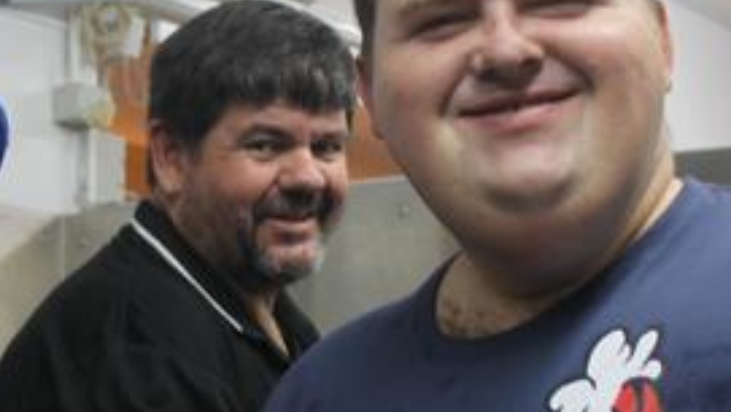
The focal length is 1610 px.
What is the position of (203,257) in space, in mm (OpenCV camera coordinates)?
(-181, 57, 1800)

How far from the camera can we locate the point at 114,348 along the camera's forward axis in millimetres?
1619

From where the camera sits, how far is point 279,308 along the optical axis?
1.94 m

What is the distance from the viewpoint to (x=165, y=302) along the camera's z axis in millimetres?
1674

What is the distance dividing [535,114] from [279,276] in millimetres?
879

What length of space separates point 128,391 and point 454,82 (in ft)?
2.28

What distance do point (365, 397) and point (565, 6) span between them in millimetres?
296

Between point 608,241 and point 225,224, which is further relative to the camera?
point 225,224

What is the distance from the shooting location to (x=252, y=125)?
1.84m

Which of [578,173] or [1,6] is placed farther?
[1,6]

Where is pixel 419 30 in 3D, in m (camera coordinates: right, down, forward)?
(0.03, -0.11, 1.02)

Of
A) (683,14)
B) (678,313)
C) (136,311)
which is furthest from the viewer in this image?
(683,14)

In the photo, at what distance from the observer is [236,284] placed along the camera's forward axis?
1812mm

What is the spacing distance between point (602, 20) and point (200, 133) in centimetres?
92

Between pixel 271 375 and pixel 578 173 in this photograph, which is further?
pixel 271 375

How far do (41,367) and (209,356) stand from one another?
0.57ft

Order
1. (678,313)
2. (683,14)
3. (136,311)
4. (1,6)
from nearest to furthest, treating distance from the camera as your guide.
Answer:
(678,313), (136,311), (1,6), (683,14)

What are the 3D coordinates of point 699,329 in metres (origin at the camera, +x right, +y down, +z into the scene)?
(0.19, 0.07, 0.92)

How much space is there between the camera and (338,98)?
1888 mm

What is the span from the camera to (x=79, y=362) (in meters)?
1.63

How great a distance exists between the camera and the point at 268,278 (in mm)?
1821

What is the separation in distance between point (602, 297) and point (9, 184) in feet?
7.09

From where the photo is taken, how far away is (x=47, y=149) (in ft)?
10.2
